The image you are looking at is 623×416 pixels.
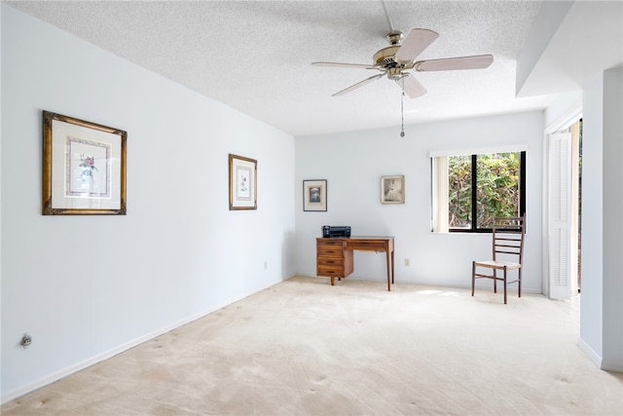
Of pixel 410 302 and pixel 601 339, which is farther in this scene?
pixel 410 302

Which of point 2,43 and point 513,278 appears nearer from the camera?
point 2,43

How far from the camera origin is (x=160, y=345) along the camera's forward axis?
9.78ft

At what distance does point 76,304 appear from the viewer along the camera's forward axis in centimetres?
252

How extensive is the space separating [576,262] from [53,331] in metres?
5.49

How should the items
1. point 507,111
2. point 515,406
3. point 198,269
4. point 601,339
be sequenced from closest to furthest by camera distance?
point 515,406 < point 601,339 < point 198,269 < point 507,111

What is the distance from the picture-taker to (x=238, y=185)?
14.6 feet

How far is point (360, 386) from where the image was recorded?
2273 mm

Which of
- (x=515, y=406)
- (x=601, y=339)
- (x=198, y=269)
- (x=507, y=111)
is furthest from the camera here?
(x=507, y=111)

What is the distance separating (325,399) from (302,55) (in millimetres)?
2532

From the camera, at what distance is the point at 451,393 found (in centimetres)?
219

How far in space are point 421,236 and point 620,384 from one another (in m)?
3.03

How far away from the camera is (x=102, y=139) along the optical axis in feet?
8.94

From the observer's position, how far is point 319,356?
108 inches

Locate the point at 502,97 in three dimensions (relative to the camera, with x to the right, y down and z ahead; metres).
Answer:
(2.20, -1.27, 3.98)

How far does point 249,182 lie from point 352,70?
2.15 metres

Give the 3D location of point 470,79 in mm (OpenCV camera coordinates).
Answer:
(1567, -1265, 3402)

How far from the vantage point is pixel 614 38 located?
205 centimetres

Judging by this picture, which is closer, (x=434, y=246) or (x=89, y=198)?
(x=89, y=198)

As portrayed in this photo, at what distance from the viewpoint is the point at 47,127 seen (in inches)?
91.7

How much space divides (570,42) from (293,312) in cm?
332

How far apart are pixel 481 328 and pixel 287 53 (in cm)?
305

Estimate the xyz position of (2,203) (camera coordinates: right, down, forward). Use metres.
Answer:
(-1.89, -0.03, 2.12)
